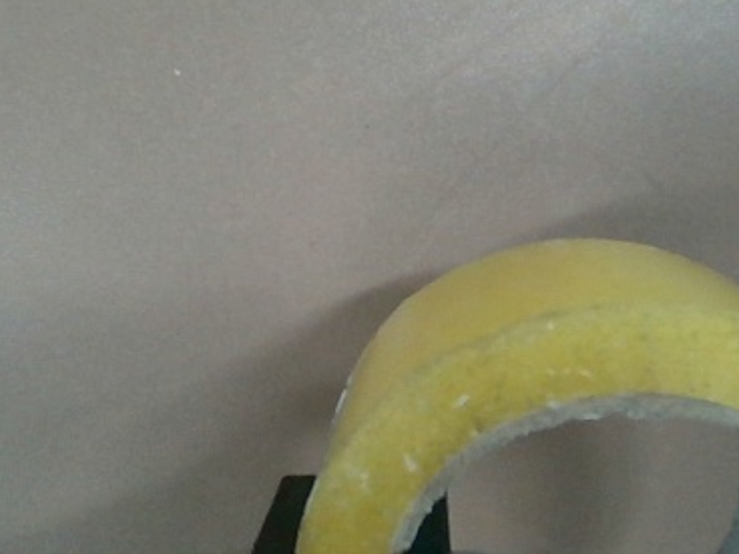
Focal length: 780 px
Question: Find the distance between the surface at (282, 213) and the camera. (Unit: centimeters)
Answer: approximately 20.6 cm

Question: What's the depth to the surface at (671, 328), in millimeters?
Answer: approximately 114 mm

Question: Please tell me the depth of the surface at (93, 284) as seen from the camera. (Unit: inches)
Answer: approximately 8.0 in

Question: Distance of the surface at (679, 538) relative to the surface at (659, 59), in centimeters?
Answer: approximately 13.9 cm

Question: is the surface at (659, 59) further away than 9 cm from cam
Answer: yes

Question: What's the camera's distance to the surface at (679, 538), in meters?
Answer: approximately 0.225 m

